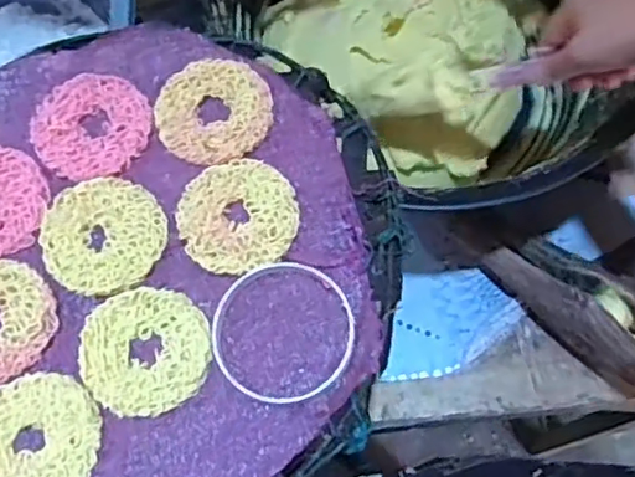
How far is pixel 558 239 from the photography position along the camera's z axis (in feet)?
2.327

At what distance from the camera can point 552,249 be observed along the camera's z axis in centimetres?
65.1

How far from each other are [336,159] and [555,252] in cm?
25.9

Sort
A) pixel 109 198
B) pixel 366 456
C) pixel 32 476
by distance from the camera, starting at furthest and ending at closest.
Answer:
pixel 366 456
pixel 109 198
pixel 32 476

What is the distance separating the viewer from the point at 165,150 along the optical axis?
50.8 cm

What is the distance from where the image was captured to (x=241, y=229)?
479 mm

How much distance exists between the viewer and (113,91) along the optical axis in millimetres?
521

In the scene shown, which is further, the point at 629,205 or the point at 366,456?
the point at 366,456

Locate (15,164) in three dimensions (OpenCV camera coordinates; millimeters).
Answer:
(-206, -51, 506)

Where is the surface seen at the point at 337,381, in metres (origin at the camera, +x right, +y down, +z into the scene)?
(0.013, 0.087, 0.441)

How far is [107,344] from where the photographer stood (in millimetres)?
456

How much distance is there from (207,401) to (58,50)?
0.280m

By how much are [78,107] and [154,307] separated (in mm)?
161

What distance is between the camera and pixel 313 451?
0.428 meters

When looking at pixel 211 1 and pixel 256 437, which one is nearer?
pixel 256 437

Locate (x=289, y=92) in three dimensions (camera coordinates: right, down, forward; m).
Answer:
(-0.020, -0.103, 0.515)

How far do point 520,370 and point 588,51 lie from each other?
11.58 inches

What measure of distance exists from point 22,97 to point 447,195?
0.321 m

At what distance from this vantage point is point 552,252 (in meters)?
0.648

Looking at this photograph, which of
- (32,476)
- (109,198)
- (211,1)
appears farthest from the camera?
(211,1)

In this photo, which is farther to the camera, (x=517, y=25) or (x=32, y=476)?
(x=517, y=25)

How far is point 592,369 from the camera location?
63.7 centimetres

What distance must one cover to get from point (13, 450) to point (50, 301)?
0.093 metres
